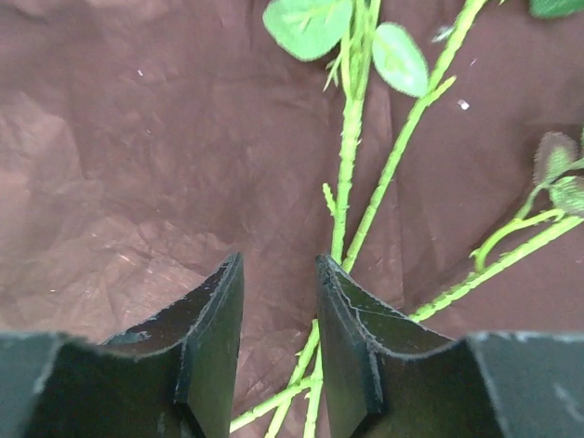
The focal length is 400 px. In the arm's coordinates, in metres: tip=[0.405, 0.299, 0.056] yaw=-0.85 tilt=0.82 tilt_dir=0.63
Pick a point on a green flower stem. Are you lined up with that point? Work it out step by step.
Green flower stem: pixel (559, 228)
Spot straight below the gripper: (270, 244)
Gap right in the image ≈ 0.139 m
Gap up in the image ≈ 0.007 m
Image right, in the arm's axes = (cos(yaw), sin(yaw)) = (cos(-0.85), sin(-0.85)) = (0.660, -0.751)
Image up, in the arm's axes = (-sin(yaw), cos(yaw)) = (0.751, 0.660)
Move = gap right · image right + gap up · image up = 0.139 · (0.660, -0.751) + 0.007 · (0.751, 0.660) = (0.097, -0.100) m
New position = tip + move = (0.405, 0.299) + (0.097, -0.100) = (0.502, 0.199) m
Length of the move = √(0.097² + (-0.100)²) = 0.139 m
Lined up (within 0.02 m)? 0.139 ≥ 0.02, so no
